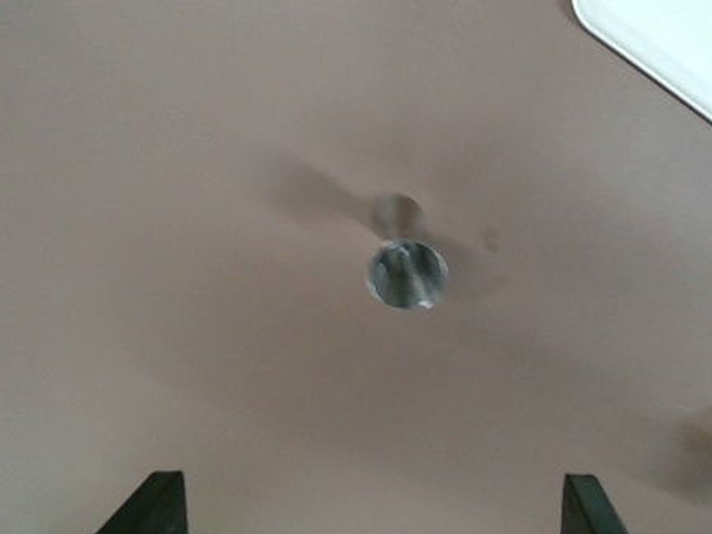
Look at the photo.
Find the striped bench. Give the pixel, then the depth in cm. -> I can't tell, because I don't see any striped bench.
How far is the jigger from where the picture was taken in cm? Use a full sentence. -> The jigger lies at roughly 39.9 cm from the camera.
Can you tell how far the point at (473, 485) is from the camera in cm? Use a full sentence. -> From the lens, the point at (473, 485) is about 59.5 cm away.
